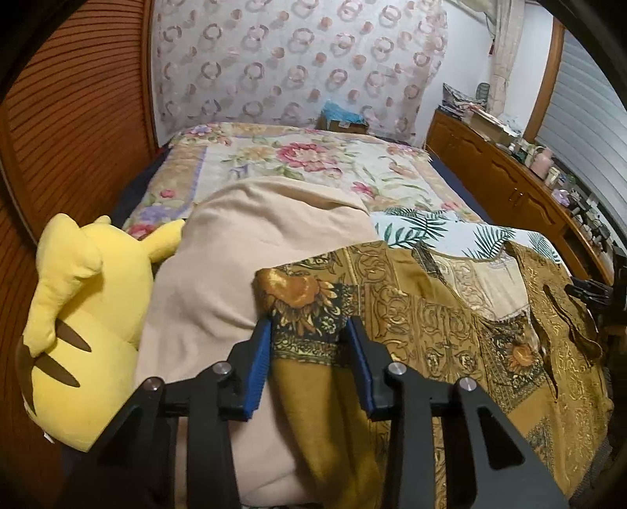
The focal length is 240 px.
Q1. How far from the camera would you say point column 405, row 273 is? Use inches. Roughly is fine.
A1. 7 in

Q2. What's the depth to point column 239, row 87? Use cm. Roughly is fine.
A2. 140 cm

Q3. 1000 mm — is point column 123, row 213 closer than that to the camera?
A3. Yes

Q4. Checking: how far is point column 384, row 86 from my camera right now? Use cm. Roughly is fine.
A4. 152 cm

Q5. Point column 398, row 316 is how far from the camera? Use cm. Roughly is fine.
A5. 14 cm

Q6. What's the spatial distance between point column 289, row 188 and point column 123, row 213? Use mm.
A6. 580 mm

